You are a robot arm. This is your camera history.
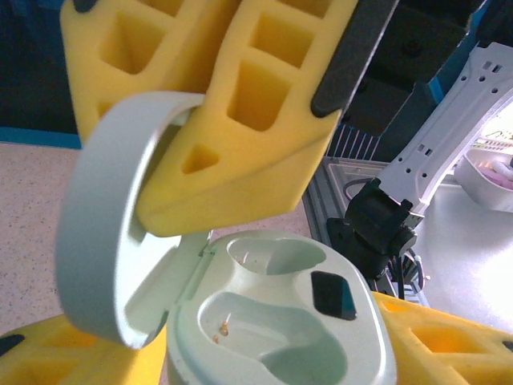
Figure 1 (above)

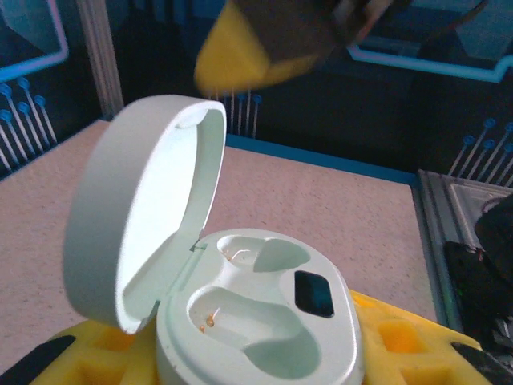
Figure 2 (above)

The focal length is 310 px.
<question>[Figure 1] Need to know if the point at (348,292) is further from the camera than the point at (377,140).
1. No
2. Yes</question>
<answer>1</answer>
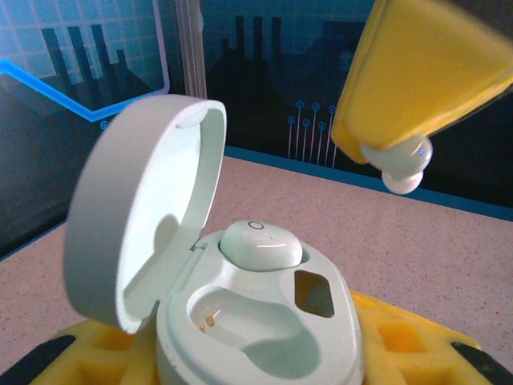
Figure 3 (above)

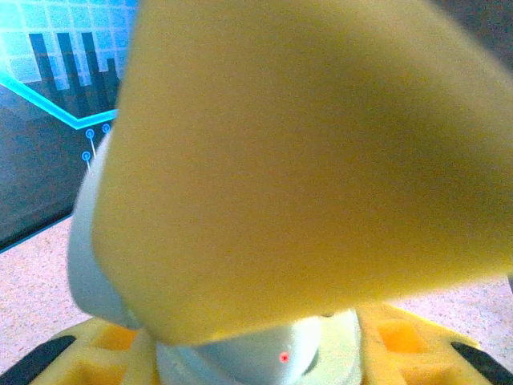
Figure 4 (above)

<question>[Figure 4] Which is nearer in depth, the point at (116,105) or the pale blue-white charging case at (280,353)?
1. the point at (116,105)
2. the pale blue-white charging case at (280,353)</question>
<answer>2</answer>
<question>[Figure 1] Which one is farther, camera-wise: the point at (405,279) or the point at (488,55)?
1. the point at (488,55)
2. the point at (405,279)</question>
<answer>2</answer>
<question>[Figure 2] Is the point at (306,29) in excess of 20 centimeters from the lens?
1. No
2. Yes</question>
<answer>1</answer>
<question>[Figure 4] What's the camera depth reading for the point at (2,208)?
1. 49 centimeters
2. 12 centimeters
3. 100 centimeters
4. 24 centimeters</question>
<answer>1</answer>
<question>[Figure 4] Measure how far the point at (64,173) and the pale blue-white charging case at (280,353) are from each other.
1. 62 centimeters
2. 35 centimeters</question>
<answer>1</answer>
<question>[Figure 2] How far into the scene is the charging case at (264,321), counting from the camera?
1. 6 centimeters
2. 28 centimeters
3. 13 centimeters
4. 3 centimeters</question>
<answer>1</answer>
